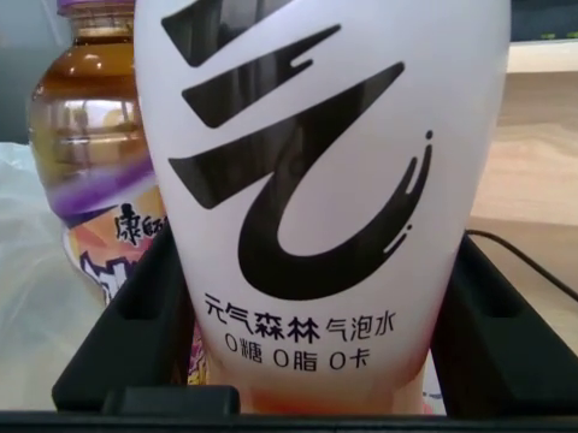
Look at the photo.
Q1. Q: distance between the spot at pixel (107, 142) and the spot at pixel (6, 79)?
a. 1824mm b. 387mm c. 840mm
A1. b

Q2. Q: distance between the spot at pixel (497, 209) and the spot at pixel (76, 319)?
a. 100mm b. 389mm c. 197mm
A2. b

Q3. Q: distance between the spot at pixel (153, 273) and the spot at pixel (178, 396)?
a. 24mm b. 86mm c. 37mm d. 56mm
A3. c

